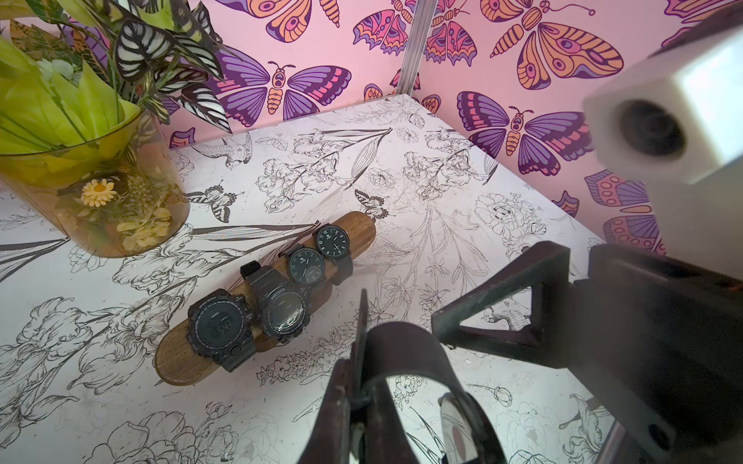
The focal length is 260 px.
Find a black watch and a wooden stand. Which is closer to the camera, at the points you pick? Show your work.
Black watch: at (282, 297), depth ≈ 24.8 cm
Wooden stand: at (184, 368), depth ≈ 21.8 cm
Depths: 21.8 < 24.8
Answer: wooden stand
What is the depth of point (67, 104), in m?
0.242
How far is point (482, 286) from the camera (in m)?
0.141
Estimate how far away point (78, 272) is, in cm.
33.2
